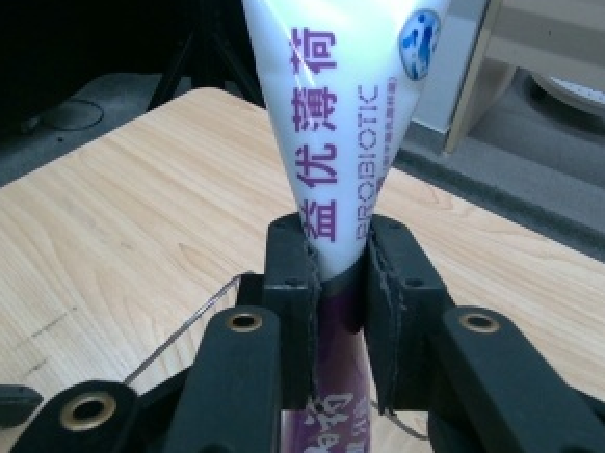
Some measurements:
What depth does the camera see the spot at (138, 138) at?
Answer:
42 cm
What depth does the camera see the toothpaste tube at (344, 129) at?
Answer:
7 cm
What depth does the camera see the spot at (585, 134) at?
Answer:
151 cm
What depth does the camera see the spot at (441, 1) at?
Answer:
7 cm
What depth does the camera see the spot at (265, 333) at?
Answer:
7 cm
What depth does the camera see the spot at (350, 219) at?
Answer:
8 cm
